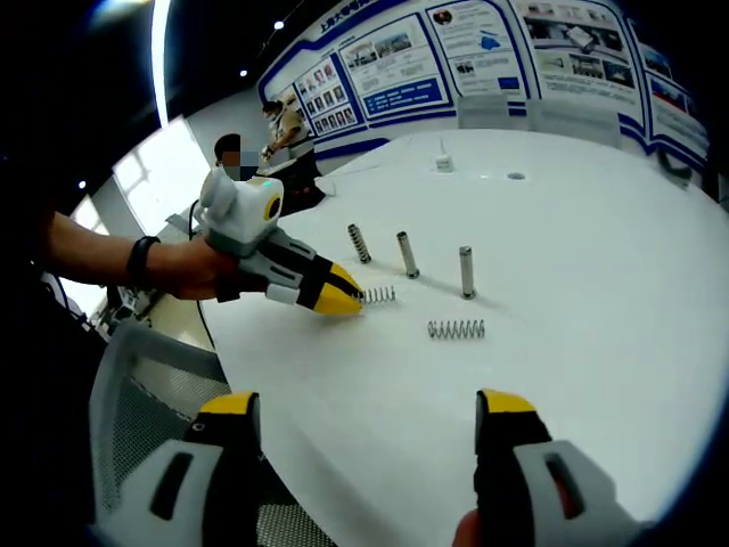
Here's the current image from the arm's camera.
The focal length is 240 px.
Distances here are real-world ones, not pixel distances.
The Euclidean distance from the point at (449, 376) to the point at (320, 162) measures fourteen feet.
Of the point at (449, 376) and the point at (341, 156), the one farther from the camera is the point at (341, 156).
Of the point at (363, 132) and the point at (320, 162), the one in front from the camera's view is the point at (363, 132).
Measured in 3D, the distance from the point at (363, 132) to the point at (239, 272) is ten feet.
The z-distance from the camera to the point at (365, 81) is seven feet.
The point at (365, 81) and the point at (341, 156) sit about four feet from each other.
